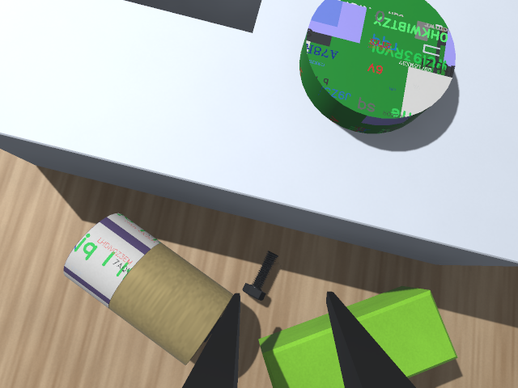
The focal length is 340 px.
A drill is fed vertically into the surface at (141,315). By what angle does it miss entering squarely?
About 30°

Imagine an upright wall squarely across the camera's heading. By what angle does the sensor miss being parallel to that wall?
About 78°

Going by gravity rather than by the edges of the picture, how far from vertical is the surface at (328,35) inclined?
About 90°

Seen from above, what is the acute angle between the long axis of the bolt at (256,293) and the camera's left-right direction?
About 63°

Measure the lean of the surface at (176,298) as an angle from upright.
About 75°

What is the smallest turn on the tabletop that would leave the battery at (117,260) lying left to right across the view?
About 35°

